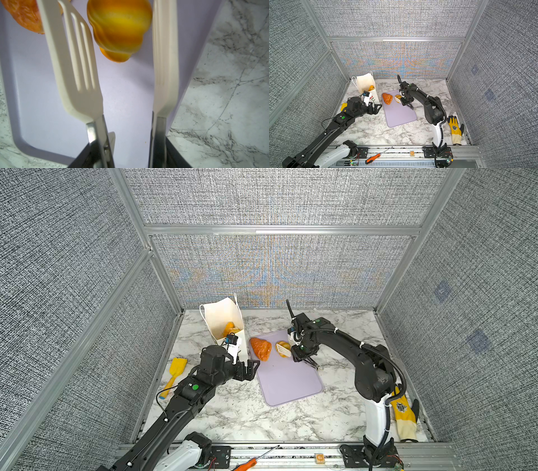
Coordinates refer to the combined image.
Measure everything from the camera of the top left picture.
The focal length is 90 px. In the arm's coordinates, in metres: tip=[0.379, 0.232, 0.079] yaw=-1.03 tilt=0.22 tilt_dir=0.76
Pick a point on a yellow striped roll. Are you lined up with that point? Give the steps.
Yellow striped roll: pixel (119, 28)
Spot straight below the gripper: (131, 103)
Error right in the image ≈ -0.009 m
Error up in the image ≈ 0.093 m
Image right, in the arm's axes = (cos(yaw), sin(yaw)) = (cos(-1.03), sin(-1.03)) = (0.515, -0.857)
Image up, in the arm's axes = (-sin(yaw), cos(yaw)) = (0.857, 0.515)
Move = error right × image right + error up × image up = -0.009 × (0.515, -0.857) + 0.093 × (0.857, 0.515) = (0.075, 0.056) m
Goal = tip + move = (0.379, 0.232) + (0.075, 0.056) = (0.454, 0.288) m
Length of the move = √(0.075² + 0.056²) = 0.094 m
Lined up (within 0.02 m)? 0.094 ≥ 0.02, so no
